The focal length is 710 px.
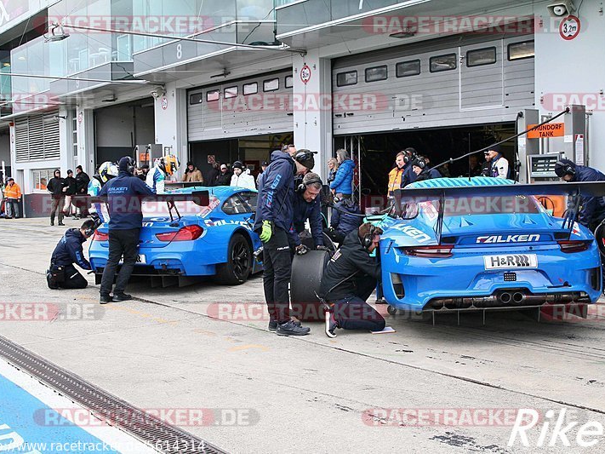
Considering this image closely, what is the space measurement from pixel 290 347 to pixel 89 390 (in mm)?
1909

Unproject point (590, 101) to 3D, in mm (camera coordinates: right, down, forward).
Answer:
(4968, -2161, 12201)

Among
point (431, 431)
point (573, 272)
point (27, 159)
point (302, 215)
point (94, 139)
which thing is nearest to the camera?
point (431, 431)

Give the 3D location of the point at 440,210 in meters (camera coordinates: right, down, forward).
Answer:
(1.20, -0.14, 6.15)

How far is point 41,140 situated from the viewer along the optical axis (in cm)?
3488

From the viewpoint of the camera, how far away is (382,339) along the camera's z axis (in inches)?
262

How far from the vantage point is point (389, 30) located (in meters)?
15.3

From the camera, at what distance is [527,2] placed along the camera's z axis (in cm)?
1301

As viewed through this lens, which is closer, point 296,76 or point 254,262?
point 254,262

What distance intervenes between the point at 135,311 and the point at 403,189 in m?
3.90

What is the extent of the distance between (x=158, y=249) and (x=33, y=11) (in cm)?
2802

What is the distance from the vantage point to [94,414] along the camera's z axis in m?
4.67

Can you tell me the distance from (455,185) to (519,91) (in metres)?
7.54

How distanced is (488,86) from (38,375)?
1125 cm

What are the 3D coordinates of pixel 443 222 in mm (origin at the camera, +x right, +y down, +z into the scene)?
(1294, -39, 6499)

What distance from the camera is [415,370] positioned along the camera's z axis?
5550 millimetres

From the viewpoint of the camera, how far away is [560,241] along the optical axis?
20.5 feet

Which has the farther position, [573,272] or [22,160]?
[22,160]

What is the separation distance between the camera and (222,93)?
22272 millimetres

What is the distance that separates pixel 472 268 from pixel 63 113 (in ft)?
95.0

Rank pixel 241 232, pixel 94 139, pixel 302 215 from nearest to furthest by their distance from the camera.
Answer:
pixel 302 215, pixel 241 232, pixel 94 139

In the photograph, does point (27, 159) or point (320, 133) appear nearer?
point (320, 133)

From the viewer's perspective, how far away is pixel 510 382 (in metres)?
5.15
